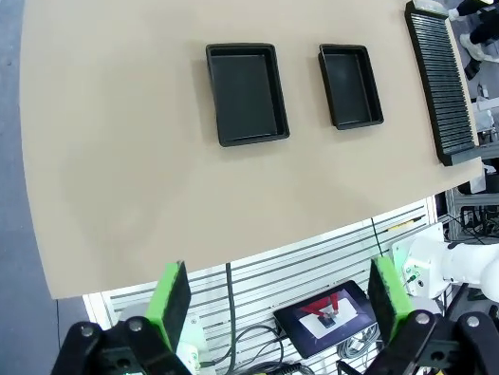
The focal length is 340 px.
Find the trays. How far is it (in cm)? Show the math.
Location: (248, 95)
Edge pixels: (213, 96), (281, 87)
Size in pixels = √((281 - 213)² + (96 - 87)²) = 69 px
Actual size ≈ 13.1 cm
Depth = focal length · actual size / size in pixels = 340 · 13.1 / 69 = 64.6 cm
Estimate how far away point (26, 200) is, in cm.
111.3
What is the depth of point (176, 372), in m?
0.079
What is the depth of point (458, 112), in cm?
92.1
